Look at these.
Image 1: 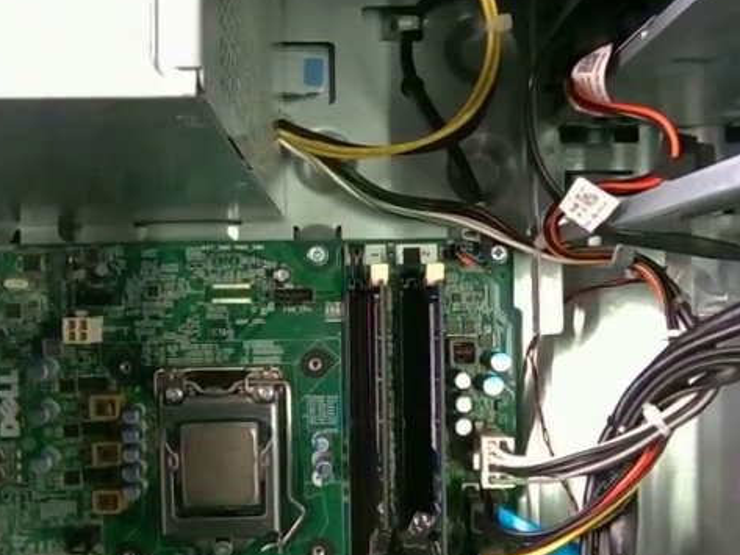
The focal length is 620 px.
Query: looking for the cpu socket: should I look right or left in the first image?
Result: Left
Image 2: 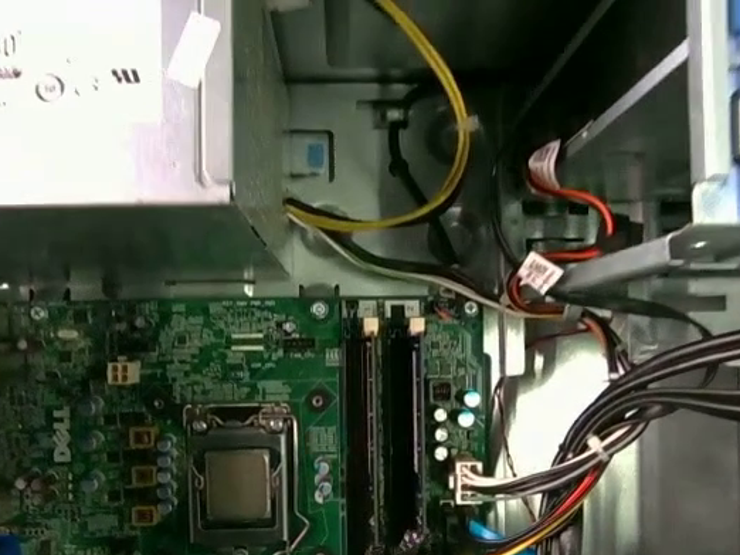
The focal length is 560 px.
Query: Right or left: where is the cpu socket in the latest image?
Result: Left
